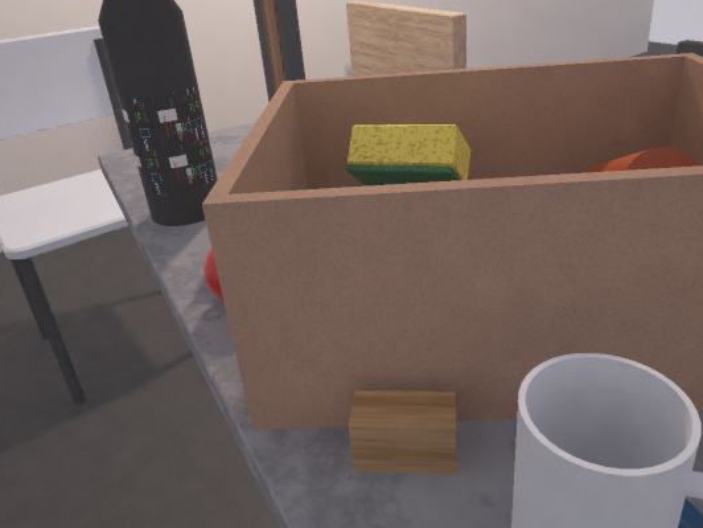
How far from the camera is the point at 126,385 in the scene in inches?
64.63

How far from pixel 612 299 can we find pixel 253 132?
10.83 inches

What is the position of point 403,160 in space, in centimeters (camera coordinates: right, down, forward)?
(4.1, -8.2, 47.1)

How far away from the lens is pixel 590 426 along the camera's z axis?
29.9 centimetres

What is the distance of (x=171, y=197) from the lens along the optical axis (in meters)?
0.707

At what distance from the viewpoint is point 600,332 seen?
365 millimetres

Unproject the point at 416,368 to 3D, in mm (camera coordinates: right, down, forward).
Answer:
(42, 67, 385)

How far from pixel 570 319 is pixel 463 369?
0.074 m

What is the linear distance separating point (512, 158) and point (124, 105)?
42.5 centimetres

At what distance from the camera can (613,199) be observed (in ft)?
1.053

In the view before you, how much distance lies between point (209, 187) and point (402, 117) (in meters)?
0.264

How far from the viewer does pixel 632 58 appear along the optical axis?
21.99 inches

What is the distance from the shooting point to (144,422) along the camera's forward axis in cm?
151.0

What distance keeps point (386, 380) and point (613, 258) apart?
15.9 centimetres

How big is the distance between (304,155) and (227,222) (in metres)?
0.295

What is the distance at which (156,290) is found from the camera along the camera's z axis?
2069mm

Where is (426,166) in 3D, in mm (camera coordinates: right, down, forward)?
(58, -77, 463)

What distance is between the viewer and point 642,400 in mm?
275
